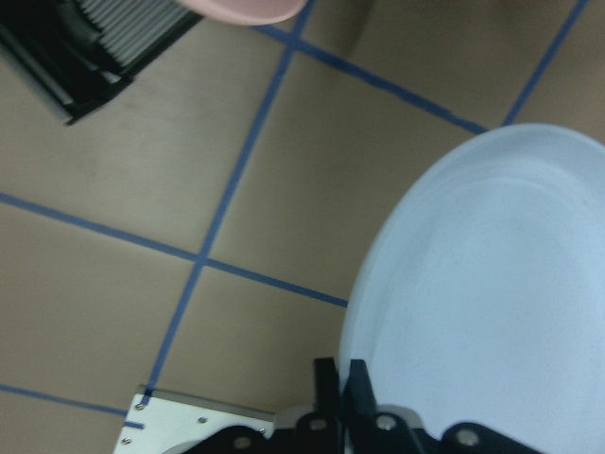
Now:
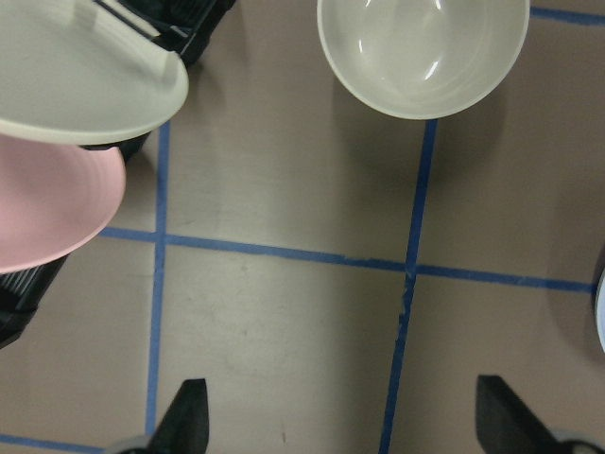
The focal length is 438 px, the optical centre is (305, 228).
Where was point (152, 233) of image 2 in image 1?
[287, 33]
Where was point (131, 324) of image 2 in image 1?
[234, 125]
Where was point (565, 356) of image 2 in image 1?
hidden
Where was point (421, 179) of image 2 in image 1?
[543, 60]
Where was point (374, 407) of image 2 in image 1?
hidden
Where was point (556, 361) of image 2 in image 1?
hidden
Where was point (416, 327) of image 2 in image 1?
hidden
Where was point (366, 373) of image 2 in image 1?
hidden
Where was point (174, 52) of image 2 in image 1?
out of view
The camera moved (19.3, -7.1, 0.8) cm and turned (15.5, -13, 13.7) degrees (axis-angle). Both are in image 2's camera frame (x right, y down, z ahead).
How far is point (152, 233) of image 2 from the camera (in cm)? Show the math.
In image 1: (287, 33)
Lens distortion: small
Corrected for the turn = (287, 33) rotated by (-15.5, 13, -13.7) degrees = (355, 159)
Shift in x = 355 - 152 = 203 px
Pixels from centre = 355 - 305 = 50 px
Depth = (focal length * move right - pixels from centre * move ahead) / shift = (438 * 19.3 - 50 * 0.8) / 203 = (8453.4 - 40) / 203 = 8413.4 / 203 = 41.4 cm
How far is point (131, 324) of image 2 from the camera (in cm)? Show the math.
In image 1: (234, 125)
Lens distortion: small
Corrected for the turn = (234, 125) rotated by (-15.5, 13, -13.7) degrees = (327, 253)
Shift in x = 327 - 131 = 196 px
Pixels from centre = 327 - 305 = 22 px
Depth = (focal length * move right - pixels from centre * move ahead) / shift = (438 * 19.3 - 22 * 0.8) / 196 = (8453.4 - 17.6) / 196 = 8435.8 / 196 = 43.0 cm
